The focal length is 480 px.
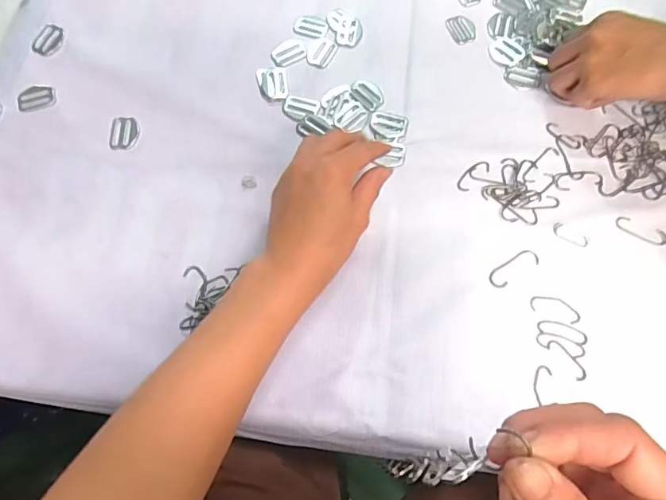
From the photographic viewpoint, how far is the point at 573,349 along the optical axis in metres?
0.359

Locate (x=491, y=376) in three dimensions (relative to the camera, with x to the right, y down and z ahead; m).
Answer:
(0.115, 0.093, 0.349)

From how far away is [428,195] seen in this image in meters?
0.403

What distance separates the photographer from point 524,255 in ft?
1.259

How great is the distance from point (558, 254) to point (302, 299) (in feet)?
0.715

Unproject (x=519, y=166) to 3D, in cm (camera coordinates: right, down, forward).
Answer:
(16.0, -7.1, 41.2)

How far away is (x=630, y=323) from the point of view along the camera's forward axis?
36.5 centimetres

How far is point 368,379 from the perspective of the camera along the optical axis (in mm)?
351

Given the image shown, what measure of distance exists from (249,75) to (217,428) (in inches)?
12.60

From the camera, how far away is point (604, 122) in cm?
42.8

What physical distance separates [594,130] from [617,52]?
80 millimetres

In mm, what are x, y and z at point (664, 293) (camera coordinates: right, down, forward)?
(259, 34, 375)

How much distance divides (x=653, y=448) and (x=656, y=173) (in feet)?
1.040

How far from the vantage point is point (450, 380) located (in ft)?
1.140

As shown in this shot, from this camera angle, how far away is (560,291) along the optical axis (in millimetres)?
375

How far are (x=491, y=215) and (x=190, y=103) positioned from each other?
285 millimetres

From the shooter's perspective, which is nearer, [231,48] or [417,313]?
[417,313]

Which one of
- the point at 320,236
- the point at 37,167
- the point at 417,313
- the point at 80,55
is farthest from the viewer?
the point at 80,55

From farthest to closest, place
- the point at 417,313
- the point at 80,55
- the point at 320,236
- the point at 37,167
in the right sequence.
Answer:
the point at 80,55 > the point at 37,167 > the point at 417,313 > the point at 320,236

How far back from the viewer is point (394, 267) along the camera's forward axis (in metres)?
0.383

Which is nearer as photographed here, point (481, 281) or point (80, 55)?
point (481, 281)

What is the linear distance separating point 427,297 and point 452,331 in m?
0.032

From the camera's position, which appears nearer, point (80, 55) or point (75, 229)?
point (75, 229)
